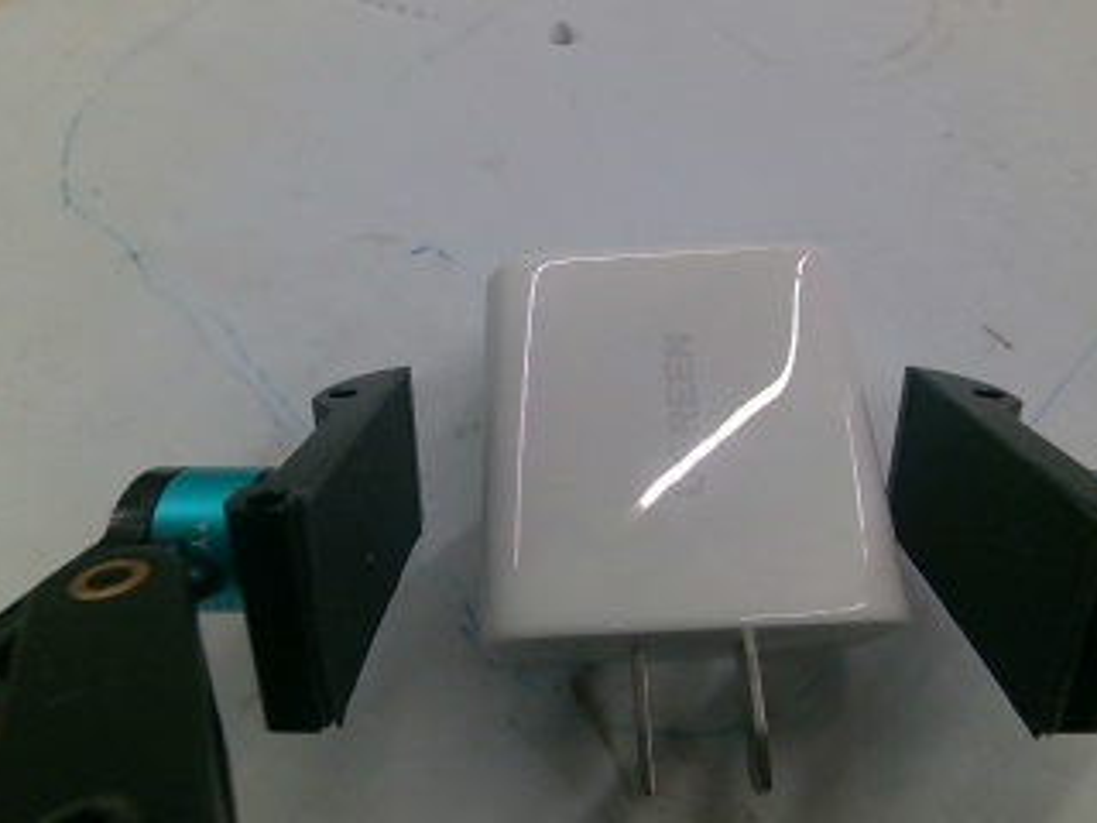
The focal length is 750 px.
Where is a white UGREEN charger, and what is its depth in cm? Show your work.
Pixel: (694, 526)
Opposite edges: (488, 519), (889, 519)
Size in pixels = 889 - 488 = 401 px
Real size ≈ 4.3 cm
Depth = focal length × real size / size in pixels = 750 × 4.3 / 401 = 8.0 cm
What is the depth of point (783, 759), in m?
0.10
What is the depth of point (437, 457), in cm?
11.3
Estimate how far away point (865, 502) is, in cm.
8.0
